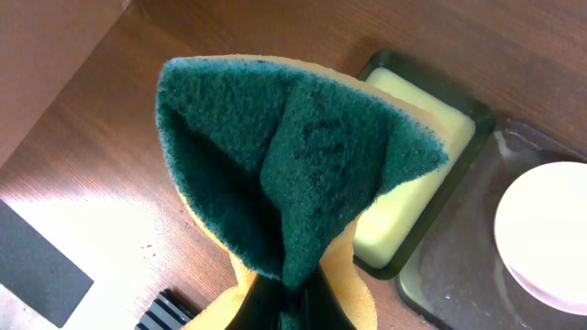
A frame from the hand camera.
| the spot at 512,299 vs the spot at 73,49 closest | spot at 512,299 |
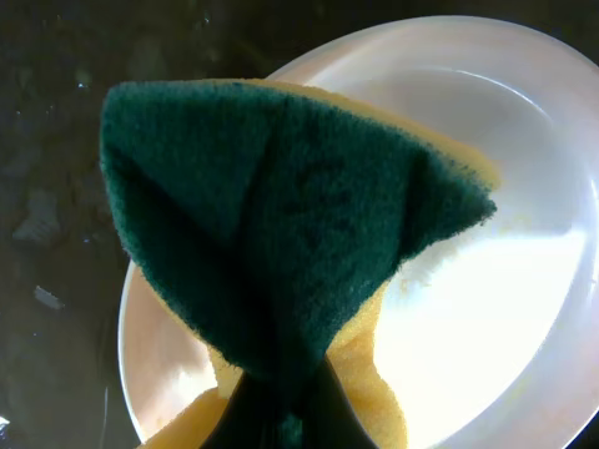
| the spot at 384,91 vs the spot at 272,373 closest | spot at 272,373 |
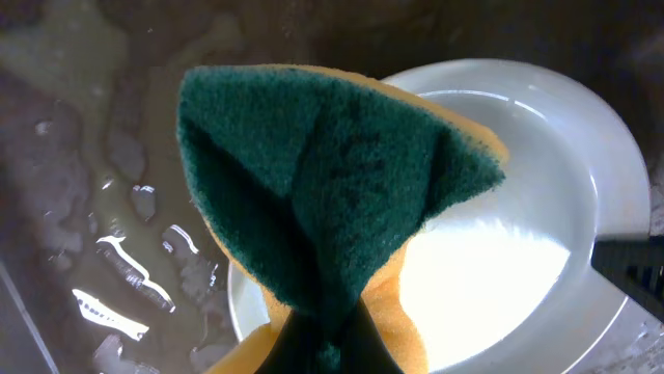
| the spot at 395,210 vs the spot at 181,72 closest | spot at 395,210 |
